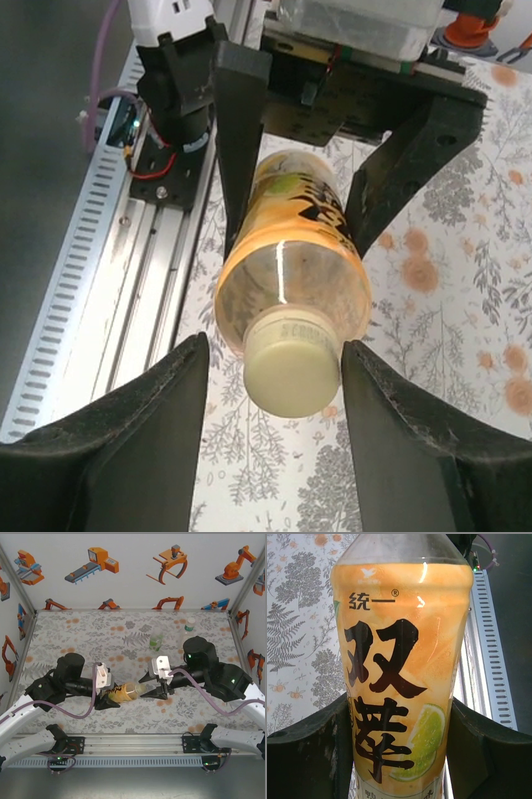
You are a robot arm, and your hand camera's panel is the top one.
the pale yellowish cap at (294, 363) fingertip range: 0.010 m.
